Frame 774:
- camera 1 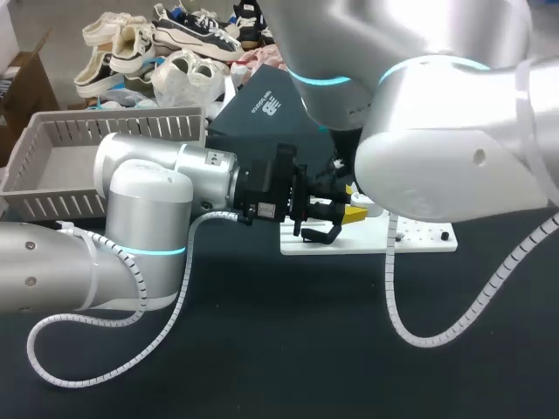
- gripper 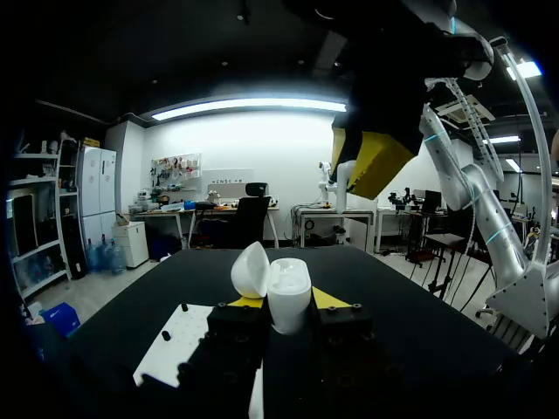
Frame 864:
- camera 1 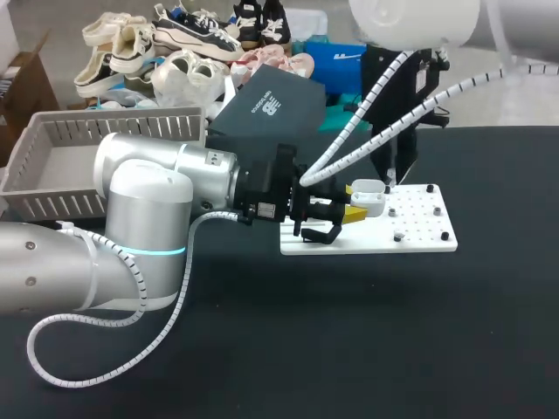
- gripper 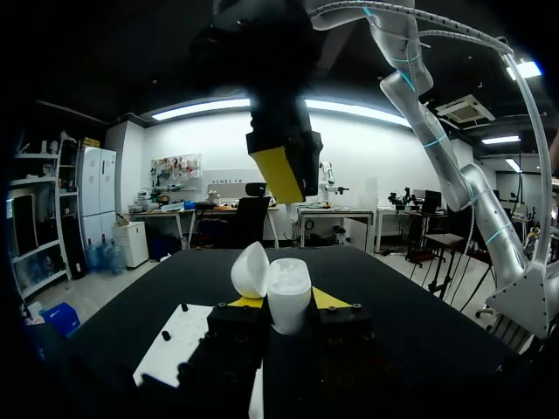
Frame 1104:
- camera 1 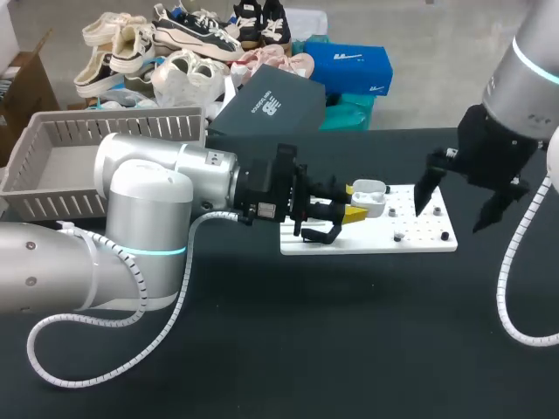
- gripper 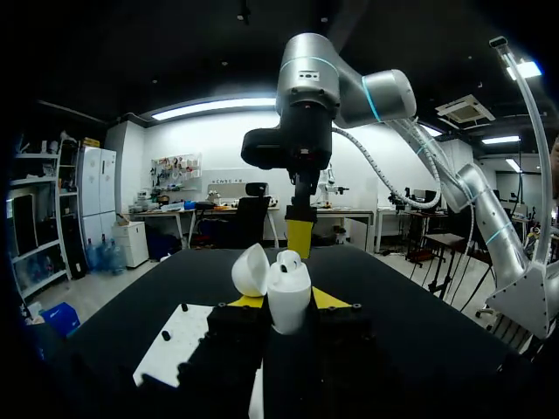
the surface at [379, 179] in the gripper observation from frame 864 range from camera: 3.16 m
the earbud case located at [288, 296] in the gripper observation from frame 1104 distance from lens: 0.08 m
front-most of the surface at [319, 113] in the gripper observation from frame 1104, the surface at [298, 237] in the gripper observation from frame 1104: The surface at [298, 237] in the gripper observation from frame 1104
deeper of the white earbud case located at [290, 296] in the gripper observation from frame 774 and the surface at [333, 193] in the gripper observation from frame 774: The surface at [333, 193] in the gripper observation from frame 774
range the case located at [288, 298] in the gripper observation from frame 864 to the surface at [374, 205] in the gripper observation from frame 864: 2.86 m
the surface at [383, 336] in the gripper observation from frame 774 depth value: 0.21 m
